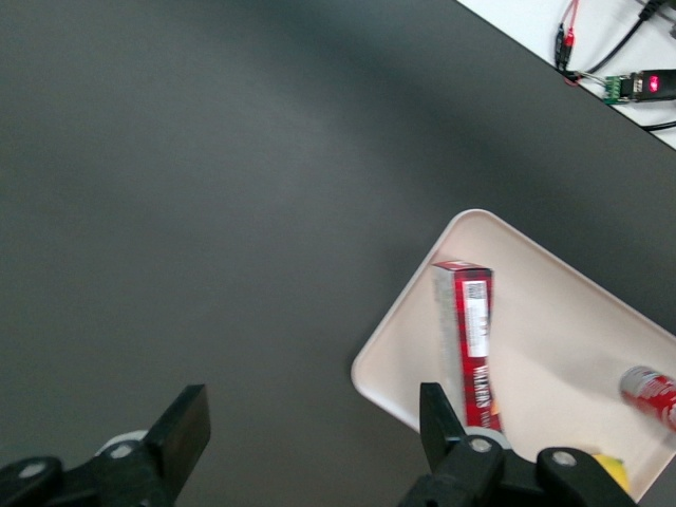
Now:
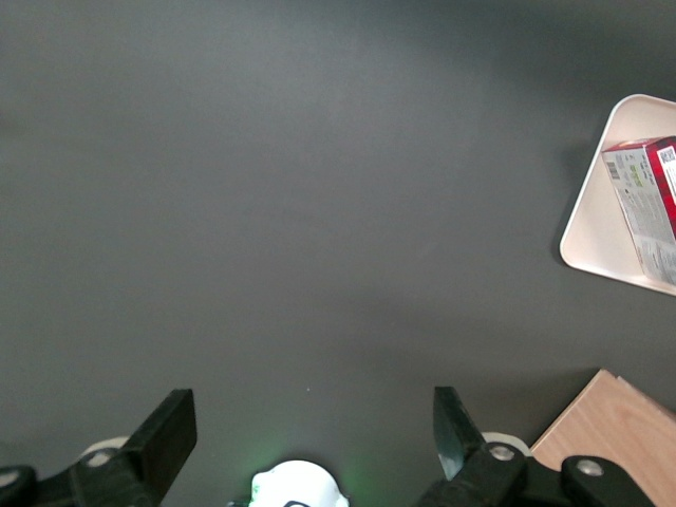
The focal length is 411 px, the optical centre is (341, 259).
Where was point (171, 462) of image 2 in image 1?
on the gripper
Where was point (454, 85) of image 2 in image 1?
[284, 125]
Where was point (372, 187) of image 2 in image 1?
[154, 211]
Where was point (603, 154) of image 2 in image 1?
[432, 268]
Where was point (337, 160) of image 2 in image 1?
[123, 164]
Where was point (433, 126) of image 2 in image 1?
[247, 164]
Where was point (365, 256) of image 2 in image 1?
[122, 293]
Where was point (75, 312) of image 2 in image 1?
out of view
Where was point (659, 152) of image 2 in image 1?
[466, 283]
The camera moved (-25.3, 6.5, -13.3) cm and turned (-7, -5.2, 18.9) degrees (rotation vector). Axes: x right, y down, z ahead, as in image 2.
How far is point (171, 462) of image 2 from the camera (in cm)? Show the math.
Match in image 1: it moves with the camera, so can't triangulate
Depth by eye: about 12.8 cm
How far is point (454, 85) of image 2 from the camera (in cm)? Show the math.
Match in image 1: (284, 125)
Lens distortion: small
With the camera's turn undone = (284, 125) rotated by (7, 5.2, -18.9) degrees = (269, 91)
Disparity in x = 269 - 454 = -185 px
Pixels from centre = 269 - 341 = -72 px
Depth = (focal length * move right - pixels from centre * move ahead) / disparity = (411 * (-25.3) - (-72) * (-13.3)) / (-185) = (-10398.3 - 957.6) / (-185) = -11355.9 / (-185) = 61.4 cm
